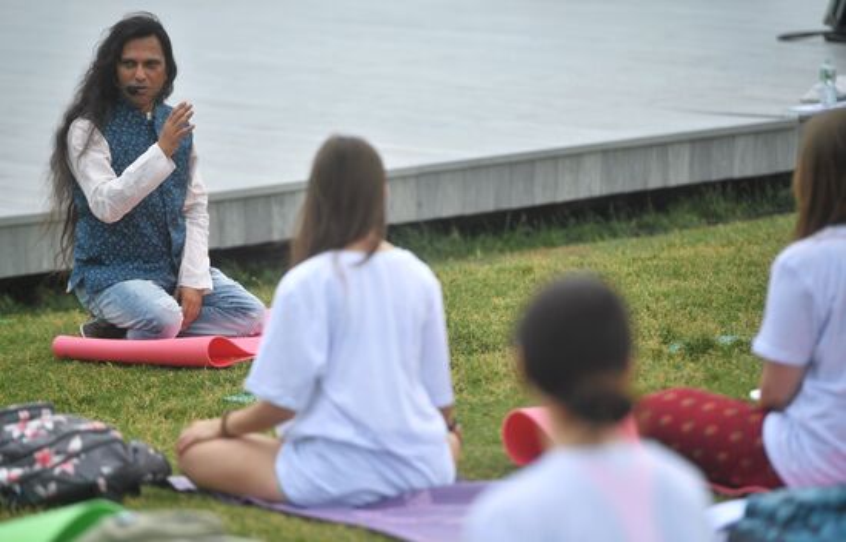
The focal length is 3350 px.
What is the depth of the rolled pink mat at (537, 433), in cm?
924.2
